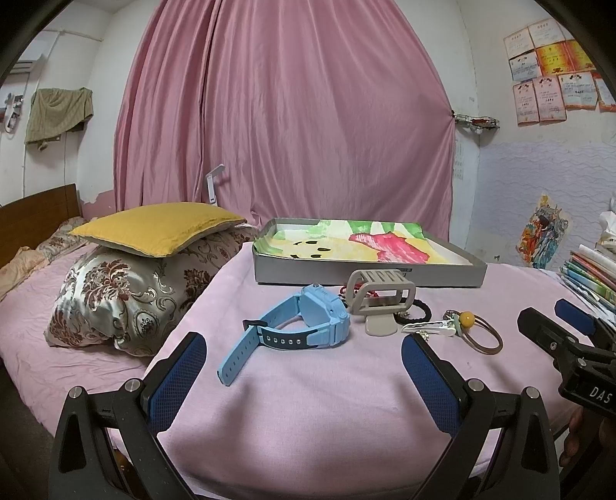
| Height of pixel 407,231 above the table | 0.8 in |
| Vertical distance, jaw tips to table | 1.8 in |
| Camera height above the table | 5.1 in |
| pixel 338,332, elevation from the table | 0.7 in |
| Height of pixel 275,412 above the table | 0.0 in |
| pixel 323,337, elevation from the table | 0.6 in |
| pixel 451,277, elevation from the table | 0.7 in |
